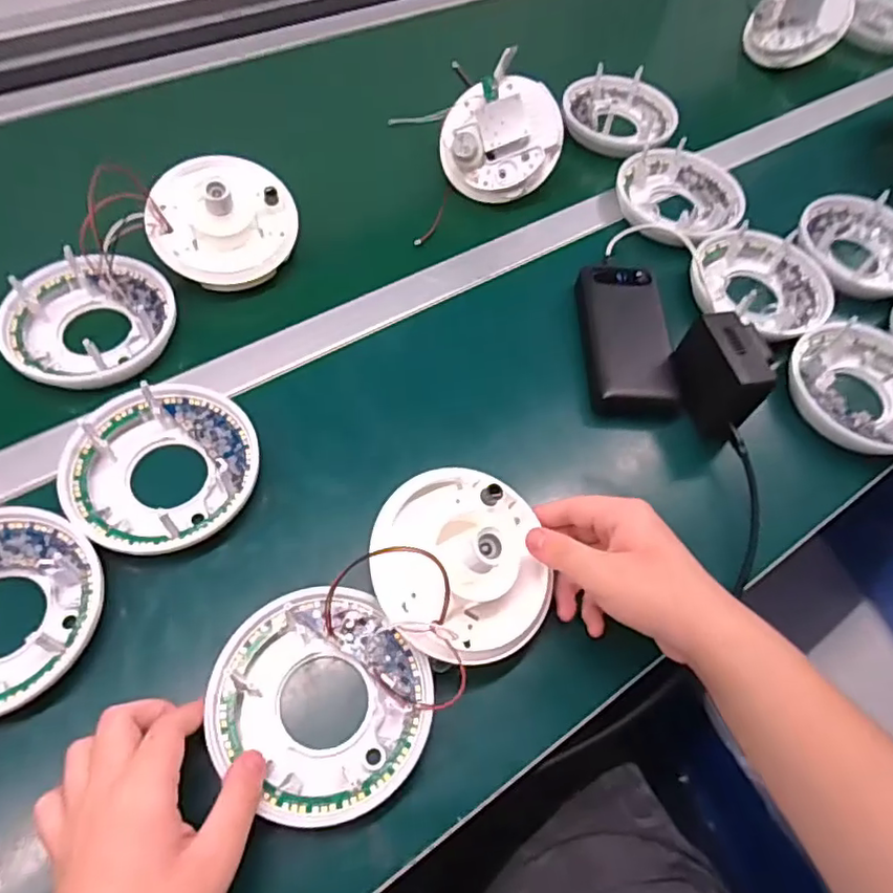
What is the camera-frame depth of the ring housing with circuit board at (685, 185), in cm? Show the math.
Edges: (616, 196), (745, 196)
Real size across the view ≈ 13.7 cm
Size in the image = 745 - 616 = 129 px
Focal length ≈ 630 px
Depth = focal length · real size / size in the image = 630 · 13.7 / 129 = 66.9 cm
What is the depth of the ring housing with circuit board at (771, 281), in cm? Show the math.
Edges: (696, 251), (832, 312)
Real size across the view ≈ 14.5 cm
Size in the image = √((832 - 696)² + (312 - 251)²) = 149 px
Depth = focal length · real size / size in the image = 630 · 14.5 / 149 = 61.3 cm
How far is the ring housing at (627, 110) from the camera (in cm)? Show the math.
Edges: (561, 109), (678, 110)
Real size across the view ≈ 13.7 cm
Size in the image = √((678 - 561)² + (110 - 109)²) = 117 px
Depth = focal length · real size / size in the image = 630 · 13.7 / 117 = 73.8 cm
